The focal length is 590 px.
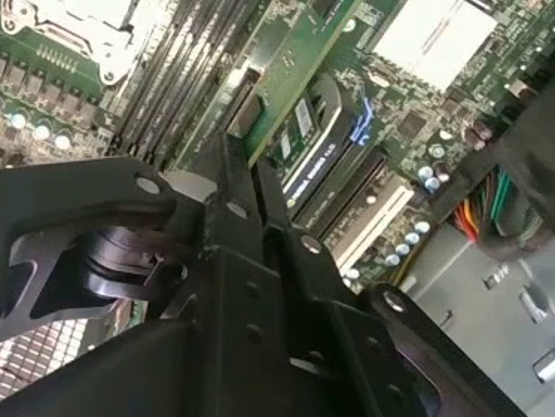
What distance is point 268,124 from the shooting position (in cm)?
16.4

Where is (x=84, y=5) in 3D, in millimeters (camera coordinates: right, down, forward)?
(-94, -99, 276)

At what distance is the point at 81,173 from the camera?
0.106 metres

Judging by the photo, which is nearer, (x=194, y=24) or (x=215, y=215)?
(x=215, y=215)

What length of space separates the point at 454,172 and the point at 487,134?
27mm

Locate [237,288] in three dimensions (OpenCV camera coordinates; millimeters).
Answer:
(-7, 13, 94)

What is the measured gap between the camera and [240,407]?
71 millimetres

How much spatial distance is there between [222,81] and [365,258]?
5.49 inches

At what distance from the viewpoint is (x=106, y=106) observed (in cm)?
31.1

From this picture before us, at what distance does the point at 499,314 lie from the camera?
0.968ft

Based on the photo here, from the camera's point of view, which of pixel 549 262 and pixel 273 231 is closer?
pixel 273 231

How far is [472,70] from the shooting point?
0.314 metres

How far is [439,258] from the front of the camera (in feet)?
1.156

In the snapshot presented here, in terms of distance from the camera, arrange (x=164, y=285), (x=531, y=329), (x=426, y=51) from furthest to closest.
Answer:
(x=426, y=51) > (x=531, y=329) > (x=164, y=285)

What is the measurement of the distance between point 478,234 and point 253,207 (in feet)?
0.678

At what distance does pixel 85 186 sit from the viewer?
0.340 feet

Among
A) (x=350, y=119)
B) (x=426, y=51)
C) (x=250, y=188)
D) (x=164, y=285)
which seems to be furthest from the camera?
(x=426, y=51)

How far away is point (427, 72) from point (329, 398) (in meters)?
0.240

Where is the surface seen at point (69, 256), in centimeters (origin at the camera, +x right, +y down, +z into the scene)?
(-3.9, 0.9, 10.8)

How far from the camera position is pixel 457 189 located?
33.1cm

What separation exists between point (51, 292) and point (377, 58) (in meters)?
0.241

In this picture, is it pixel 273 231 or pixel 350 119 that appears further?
pixel 350 119
